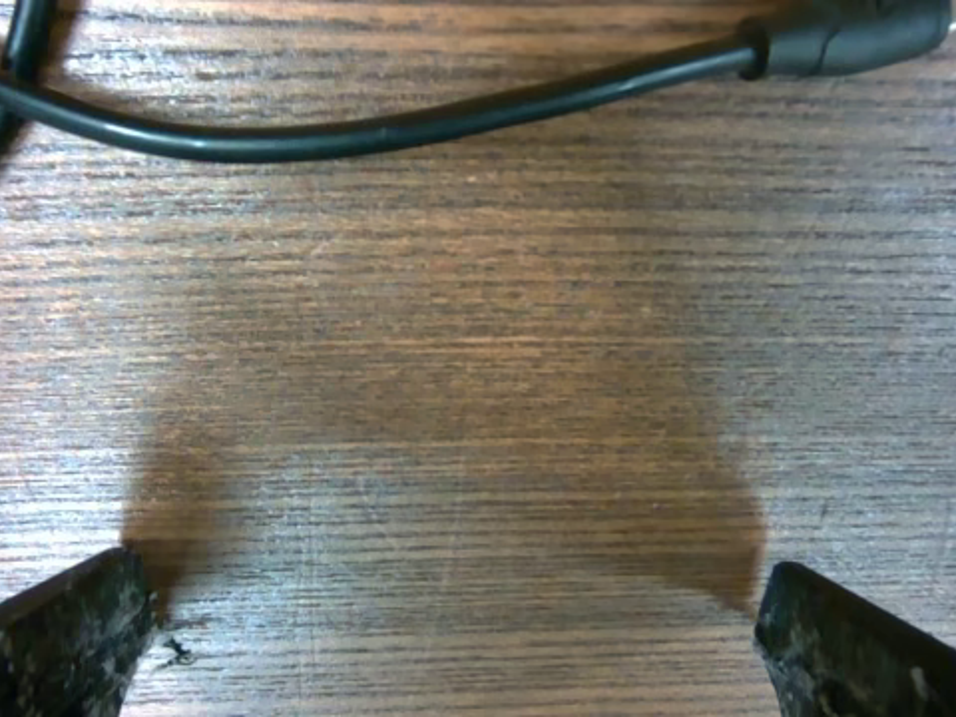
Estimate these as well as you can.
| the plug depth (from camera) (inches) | 3 |
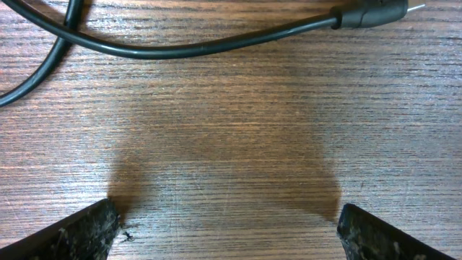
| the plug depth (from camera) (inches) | 3 |
